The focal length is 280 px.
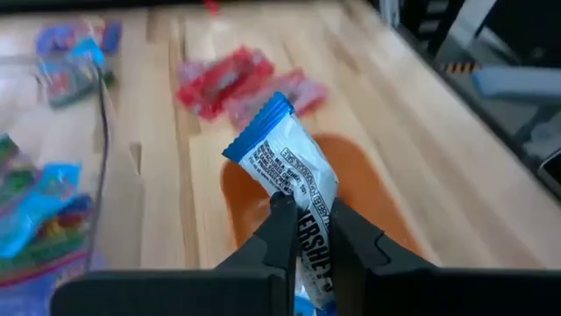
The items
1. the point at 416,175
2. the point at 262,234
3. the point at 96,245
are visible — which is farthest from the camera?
the point at 416,175

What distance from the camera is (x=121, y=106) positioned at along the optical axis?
30.1 cm

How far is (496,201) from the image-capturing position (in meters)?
0.255

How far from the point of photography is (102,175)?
24.7cm

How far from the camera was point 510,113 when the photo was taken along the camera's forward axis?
2.225 feet

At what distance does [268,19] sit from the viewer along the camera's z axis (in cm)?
43.7

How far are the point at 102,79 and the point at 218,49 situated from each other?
144 mm

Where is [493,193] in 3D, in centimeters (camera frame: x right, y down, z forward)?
(19.5, 3.0, 26.1)

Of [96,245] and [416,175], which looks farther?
[416,175]

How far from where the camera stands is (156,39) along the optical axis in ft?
1.261

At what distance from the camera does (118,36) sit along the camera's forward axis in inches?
15.04

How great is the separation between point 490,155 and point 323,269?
0.281 metres

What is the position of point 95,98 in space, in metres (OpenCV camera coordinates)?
(-0.204, -0.067, 0.306)

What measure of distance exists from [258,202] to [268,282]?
19.4 centimetres

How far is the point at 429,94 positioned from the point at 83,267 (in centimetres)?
38.1

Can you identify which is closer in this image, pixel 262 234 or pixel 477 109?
pixel 262 234

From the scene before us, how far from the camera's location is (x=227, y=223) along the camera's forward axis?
0.227 meters
